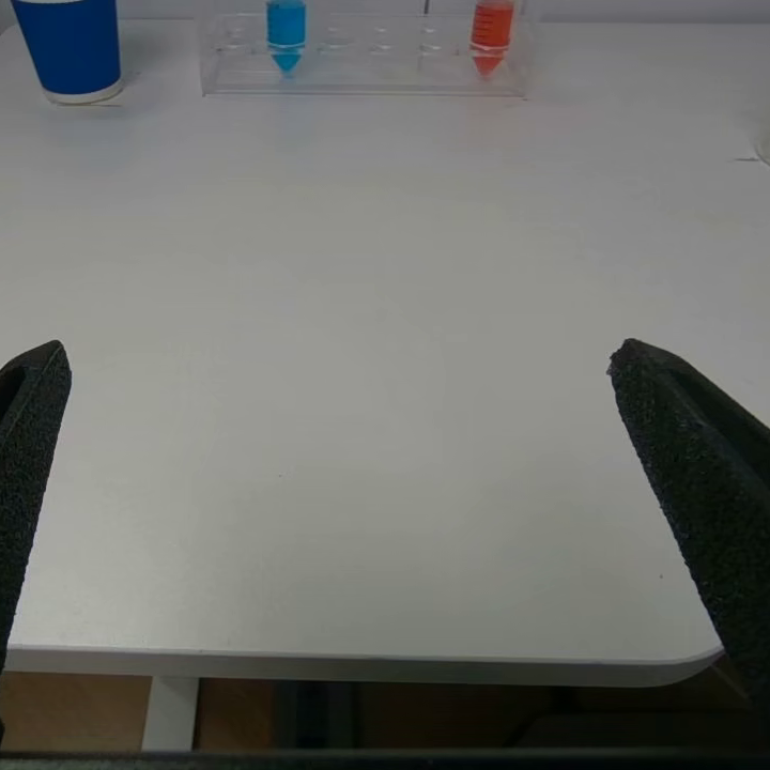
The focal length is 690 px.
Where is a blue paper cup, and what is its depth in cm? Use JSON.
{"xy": [72, 48], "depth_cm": 47.8}
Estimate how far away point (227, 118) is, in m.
0.495
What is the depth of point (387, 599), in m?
0.226
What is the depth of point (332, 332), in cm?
32.1
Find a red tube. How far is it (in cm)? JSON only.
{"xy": [491, 32], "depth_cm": 50.5}
